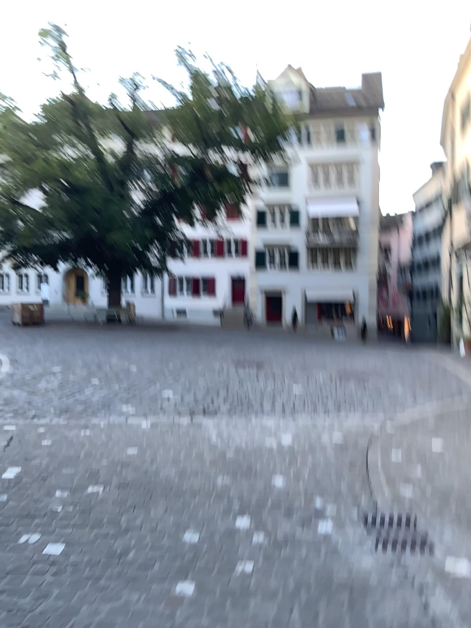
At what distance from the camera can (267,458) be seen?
4.31 metres

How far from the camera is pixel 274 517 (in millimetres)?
3248

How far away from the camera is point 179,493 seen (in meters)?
3.59

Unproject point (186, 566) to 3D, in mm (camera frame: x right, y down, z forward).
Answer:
(-243, 1309, 2641)

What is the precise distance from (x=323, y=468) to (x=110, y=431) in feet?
6.81

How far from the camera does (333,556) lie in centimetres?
278

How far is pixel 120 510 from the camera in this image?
3.29 m

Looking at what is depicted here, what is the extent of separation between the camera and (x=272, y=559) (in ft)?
8.98

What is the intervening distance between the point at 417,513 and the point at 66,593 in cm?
215

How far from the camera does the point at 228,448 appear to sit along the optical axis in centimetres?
455

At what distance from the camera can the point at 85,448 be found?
14.6ft

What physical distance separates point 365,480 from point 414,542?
90cm

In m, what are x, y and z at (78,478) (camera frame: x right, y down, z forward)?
(-1.13, 1.24, 3.80)

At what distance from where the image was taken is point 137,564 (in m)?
2.65

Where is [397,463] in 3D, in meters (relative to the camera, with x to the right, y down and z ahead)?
(1.29, 1.24, 4.15)
